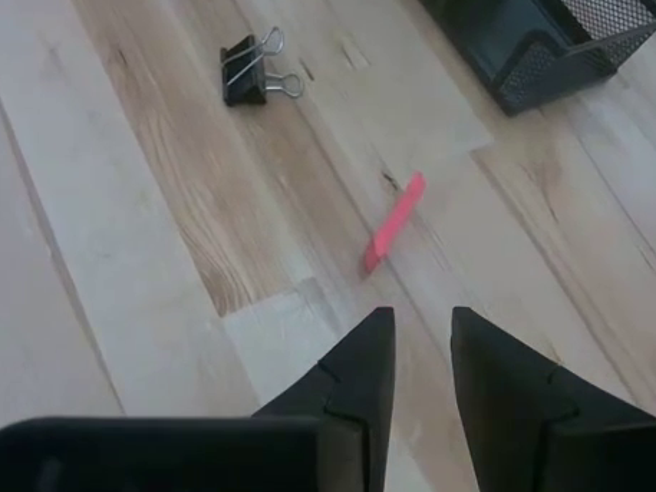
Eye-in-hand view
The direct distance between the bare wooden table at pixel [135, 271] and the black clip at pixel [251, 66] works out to 113 millimetres.
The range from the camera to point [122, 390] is 180 millimetres.
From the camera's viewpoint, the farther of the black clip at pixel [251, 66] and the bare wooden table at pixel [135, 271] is the black clip.
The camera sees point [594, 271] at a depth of 235 millimetres.
